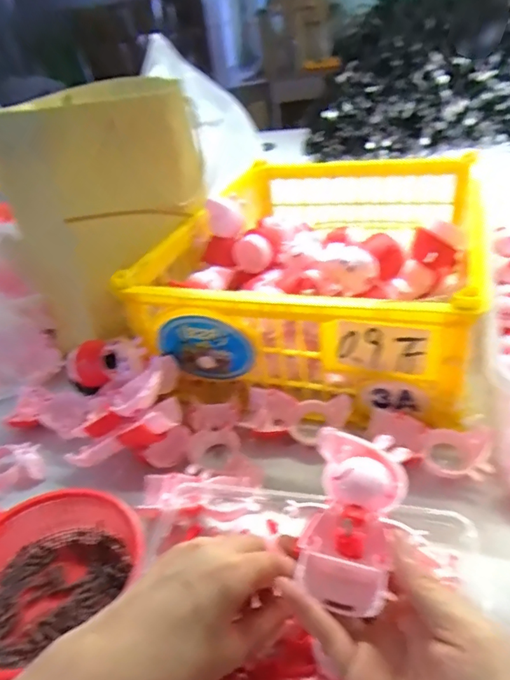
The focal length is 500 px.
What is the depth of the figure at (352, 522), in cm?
29.3
